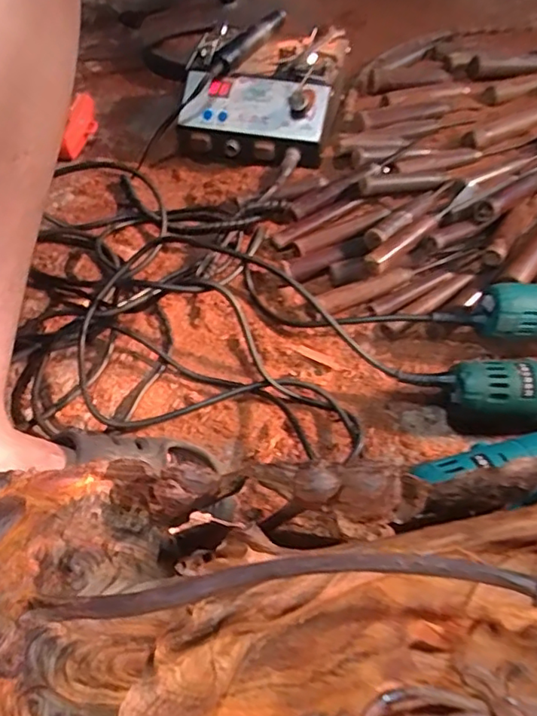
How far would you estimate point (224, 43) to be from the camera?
0.696 m

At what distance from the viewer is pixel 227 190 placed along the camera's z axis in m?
0.678

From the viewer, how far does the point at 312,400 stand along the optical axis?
0.505m

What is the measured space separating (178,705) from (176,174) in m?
0.641

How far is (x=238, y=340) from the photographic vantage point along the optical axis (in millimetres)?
552

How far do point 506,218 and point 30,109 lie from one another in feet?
1.607

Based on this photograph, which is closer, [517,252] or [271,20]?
[517,252]

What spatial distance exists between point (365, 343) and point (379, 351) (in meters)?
0.016

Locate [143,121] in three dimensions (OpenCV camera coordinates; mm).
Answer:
(-173, -323, 791)

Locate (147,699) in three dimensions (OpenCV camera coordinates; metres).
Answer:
(-0.042, 0.119, 0.185)

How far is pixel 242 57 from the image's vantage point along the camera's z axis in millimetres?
673

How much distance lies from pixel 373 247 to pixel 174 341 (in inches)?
8.76

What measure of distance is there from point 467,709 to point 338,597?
0.062 metres

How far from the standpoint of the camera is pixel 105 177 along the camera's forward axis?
71.0 centimetres

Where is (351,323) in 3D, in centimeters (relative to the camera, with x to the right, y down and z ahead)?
(7.9, -3.2, 54.6)

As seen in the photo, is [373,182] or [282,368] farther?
[373,182]

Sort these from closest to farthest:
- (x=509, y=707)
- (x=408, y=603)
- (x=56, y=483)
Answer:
1. (x=509, y=707)
2. (x=408, y=603)
3. (x=56, y=483)

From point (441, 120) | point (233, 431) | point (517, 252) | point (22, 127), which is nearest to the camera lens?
point (22, 127)

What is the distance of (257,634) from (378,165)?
1.880 ft

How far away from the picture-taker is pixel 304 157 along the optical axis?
2.269 feet

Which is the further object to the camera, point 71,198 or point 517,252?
point 71,198

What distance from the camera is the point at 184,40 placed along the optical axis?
33.88 inches

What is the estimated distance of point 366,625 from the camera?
197 millimetres
